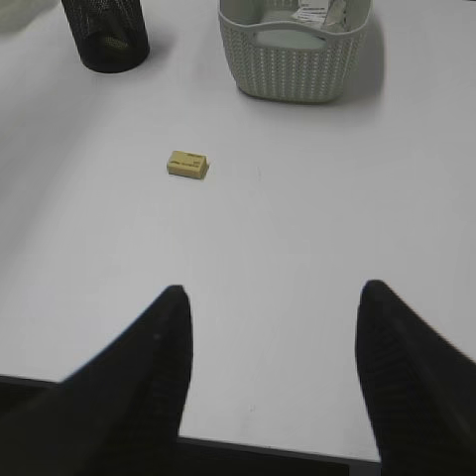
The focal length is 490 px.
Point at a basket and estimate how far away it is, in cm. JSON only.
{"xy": [309, 71], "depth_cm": 47.1}
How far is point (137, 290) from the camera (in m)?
0.374
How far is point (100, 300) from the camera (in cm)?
36.7
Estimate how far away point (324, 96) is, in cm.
50.0
